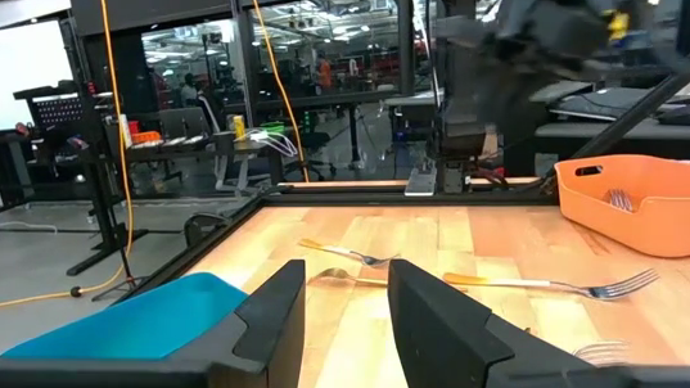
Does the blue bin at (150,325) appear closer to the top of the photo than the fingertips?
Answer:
No
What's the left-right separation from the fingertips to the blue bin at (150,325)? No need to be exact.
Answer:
Left: 0.17 metres
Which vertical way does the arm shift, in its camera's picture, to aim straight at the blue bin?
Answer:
Down
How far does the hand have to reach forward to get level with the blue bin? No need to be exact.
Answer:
0.26 metres
